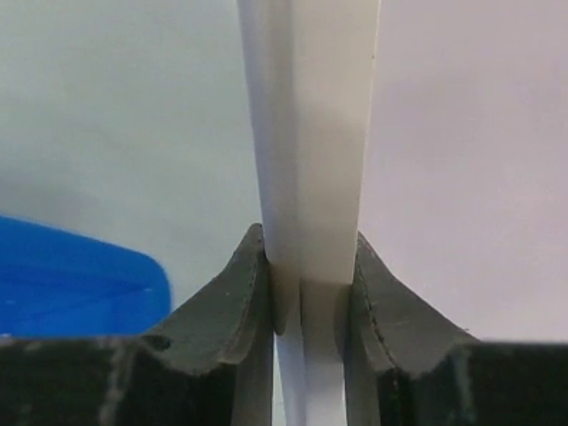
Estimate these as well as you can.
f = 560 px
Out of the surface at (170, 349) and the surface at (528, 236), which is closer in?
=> the surface at (170, 349)
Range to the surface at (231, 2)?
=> 404 millimetres
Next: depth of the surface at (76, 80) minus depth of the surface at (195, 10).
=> -87 millimetres
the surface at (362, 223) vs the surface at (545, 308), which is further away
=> the surface at (362, 223)
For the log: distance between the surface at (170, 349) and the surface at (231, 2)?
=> 374 millimetres
